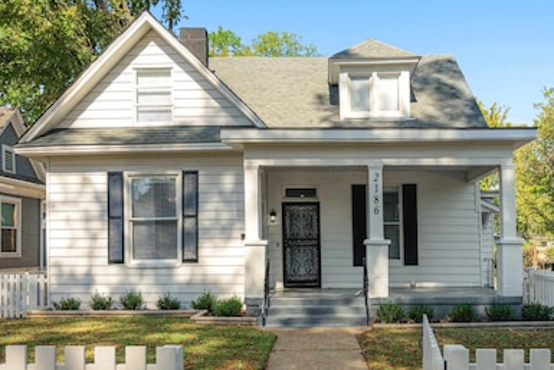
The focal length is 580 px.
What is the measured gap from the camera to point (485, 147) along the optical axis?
1182 cm

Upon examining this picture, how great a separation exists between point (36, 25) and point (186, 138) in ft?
27.0

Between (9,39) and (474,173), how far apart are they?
51.0 ft

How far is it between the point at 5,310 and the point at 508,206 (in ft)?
35.5

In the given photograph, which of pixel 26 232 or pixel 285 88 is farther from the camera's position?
pixel 26 232

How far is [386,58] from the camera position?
13209 millimetres

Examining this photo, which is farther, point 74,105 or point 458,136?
point 74,105

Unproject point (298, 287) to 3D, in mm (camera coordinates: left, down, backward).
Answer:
(-523, 2462, -13899)

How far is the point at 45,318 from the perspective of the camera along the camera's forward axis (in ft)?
39.7

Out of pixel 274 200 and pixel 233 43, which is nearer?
pixel 274 200

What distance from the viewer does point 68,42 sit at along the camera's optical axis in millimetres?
19407

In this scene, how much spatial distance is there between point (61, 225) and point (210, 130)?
4006mm

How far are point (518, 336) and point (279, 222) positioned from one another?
249 inches

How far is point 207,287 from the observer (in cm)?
1295

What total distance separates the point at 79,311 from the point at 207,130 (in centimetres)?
486

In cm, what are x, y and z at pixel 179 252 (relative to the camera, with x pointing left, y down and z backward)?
(217, 151, -1296)

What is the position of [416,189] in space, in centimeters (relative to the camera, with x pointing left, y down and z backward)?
(-344, 11, -1426)

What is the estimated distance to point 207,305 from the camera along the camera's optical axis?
12.0 meters

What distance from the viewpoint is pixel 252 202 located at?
11.8m

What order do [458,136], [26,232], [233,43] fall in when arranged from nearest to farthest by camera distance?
[458,136], [26,232], [233,43]

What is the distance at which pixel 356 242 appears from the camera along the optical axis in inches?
548

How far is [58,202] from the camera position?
1331 cm

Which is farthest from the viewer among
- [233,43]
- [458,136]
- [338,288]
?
[233,43]
